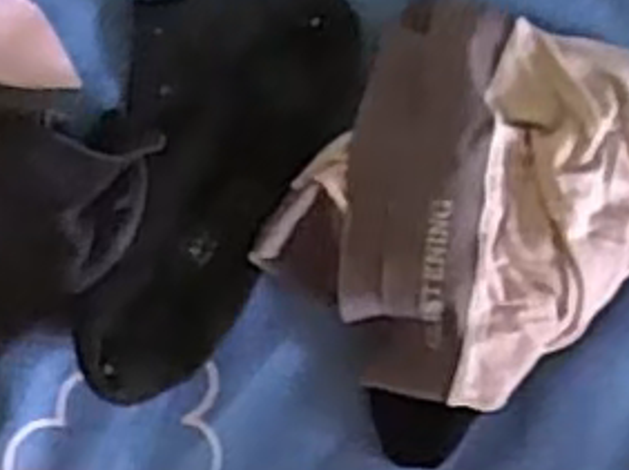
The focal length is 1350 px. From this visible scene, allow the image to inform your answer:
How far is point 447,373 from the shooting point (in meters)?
0.568

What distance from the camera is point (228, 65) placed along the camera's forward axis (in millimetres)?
594

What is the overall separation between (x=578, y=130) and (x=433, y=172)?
0.061 m

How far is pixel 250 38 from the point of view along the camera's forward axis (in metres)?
0.592

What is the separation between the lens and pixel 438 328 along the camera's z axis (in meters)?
0.565

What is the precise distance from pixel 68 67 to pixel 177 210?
0.083 m

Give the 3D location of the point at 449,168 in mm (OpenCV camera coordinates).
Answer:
(55, -27, 567)

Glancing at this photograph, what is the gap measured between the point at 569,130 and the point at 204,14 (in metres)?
0.164

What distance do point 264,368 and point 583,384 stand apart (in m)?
0.141

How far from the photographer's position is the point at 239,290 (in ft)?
1.964

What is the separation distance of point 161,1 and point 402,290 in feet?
0.547

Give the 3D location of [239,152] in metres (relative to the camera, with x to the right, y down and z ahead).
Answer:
(-0.033, -0.036, 0.598)

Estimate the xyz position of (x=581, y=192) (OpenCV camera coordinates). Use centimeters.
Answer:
(10.8, -1.7, 56.6)

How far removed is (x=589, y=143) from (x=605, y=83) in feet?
0.109

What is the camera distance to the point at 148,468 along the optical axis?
59.7cm

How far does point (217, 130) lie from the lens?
0.597 meters

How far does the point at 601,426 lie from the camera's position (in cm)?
60.8

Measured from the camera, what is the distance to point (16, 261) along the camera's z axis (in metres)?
0.566
